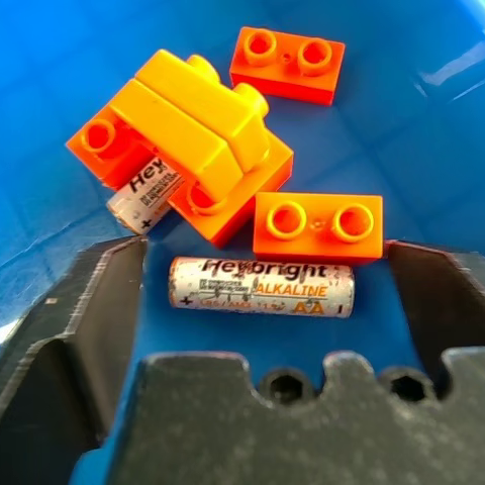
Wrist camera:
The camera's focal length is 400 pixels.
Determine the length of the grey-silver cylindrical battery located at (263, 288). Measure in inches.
1.9 in end to end.
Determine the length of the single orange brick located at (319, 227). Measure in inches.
1.2 in end to end.
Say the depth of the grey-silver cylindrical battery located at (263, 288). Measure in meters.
0.101 m.
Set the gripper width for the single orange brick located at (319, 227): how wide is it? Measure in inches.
I'd put it at 0.7 in.
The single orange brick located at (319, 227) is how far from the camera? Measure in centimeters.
I'd estimate 9.7 cm.
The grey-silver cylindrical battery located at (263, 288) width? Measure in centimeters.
I'd put it at 1.3 cm.
